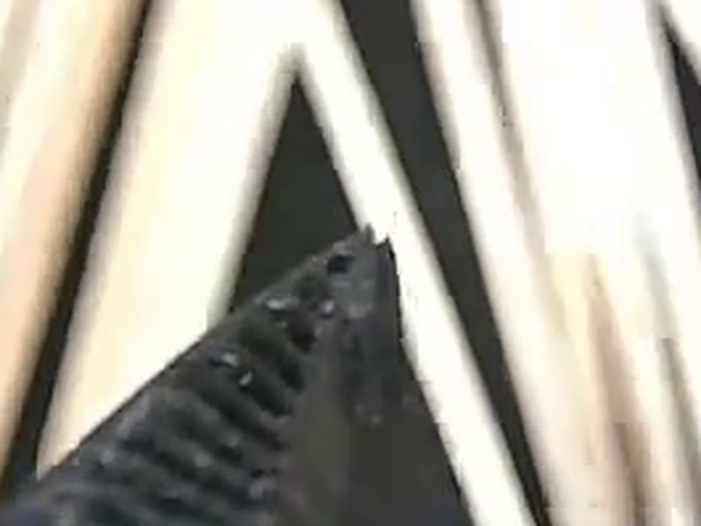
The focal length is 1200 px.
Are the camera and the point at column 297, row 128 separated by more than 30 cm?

No.

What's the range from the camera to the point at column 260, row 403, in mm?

Estimated at 112 mm.

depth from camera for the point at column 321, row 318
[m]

Depth: 0.122 m.

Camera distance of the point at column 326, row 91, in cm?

Depth: 16.5 cm.

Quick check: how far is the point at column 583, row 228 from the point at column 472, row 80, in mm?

It's about 26 mm.

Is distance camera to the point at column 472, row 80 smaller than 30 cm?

Yes.

